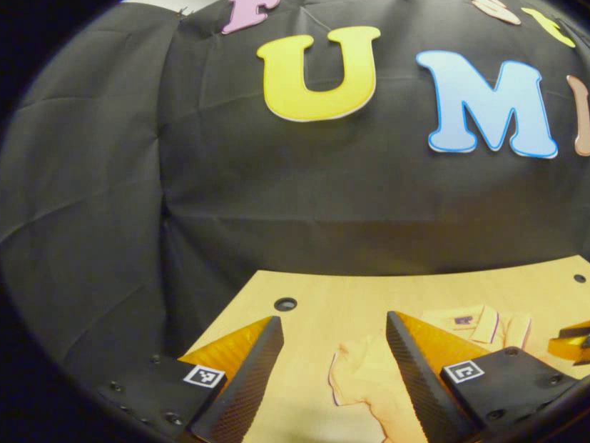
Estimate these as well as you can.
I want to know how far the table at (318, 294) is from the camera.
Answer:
55.9 centimeters.
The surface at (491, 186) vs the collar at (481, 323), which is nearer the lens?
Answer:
The collar at (481, 323).
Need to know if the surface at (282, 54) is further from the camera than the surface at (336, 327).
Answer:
Yes.
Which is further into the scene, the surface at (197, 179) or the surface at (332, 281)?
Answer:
The surface at (197, 179).
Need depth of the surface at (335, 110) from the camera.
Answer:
50.8 centimeters.
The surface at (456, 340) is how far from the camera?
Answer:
8.3 centimeters.
